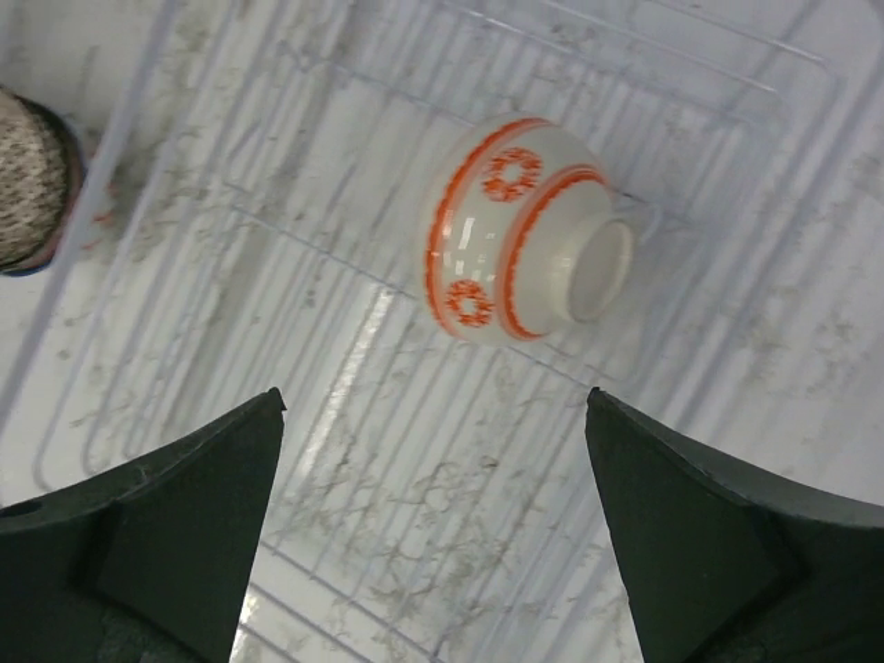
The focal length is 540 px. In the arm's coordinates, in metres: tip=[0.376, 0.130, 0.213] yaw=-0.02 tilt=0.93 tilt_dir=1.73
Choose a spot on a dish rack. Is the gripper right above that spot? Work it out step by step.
Dish rack: pixel (413, 524)
Going straight down, the gripper lands at: (507, 378)
Error right in the image ≈ -0.063 m
Error up in the image ≈ -0.096 m
Image right, in the arm's axes = (cos(yaw), sin(yaw)) = (cos(-0.02), sin(-0.02)) = (1.000, -0.020)
Image up, in the arm's axes = (-sin(yaw), cos(yaw)) = (0.020, 1.000)
Move = error right × image right + error up × image up = -0.063 × (1.000, -0.020) + (-0.096) × (0.020, 1.000) = (-0.065, -0.095) m
Target = tip + move = (0.376, 0.130) + (-0.065, -0.095) = (0.311, 0.035) m
Length of the move = √((-0.065)² + (-0.095)²) = 0.115 m
Lined up (within 0.02 m)? 0.115 ≥ 0.02, so no
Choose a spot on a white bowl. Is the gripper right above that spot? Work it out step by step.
White bowl: pixel (518, 228)
Going straight down, the gripper lands at: (507, 378)
Error right in the image ≈ 0.019 m
Error up in the image ≈ 0.064 m
Image right, in the arm's axes = (cos(yaw), sin(yaw)) = (cos(-0.02), sin(-0.02)) = (1.000, -0.020)
Image up, in the arm's axes = (-sin(yaw), cos(yaw)) = (0.020, 1.000)
Move = error right × image right + error up × image up = 0.019 × (1.000, -0.020) + 0.064 × (0.020, 1.000) = (0.020, 0.064) m
Target = tip + move = (0.376, 0.130) + (0.020, 0.064) = (0.396, 0.194) m
Length of the move = √(0.020² + 0.064²) = 0.067 m
Lined up (within 0.02 m)? 0.067 ≥ 0.02, so no
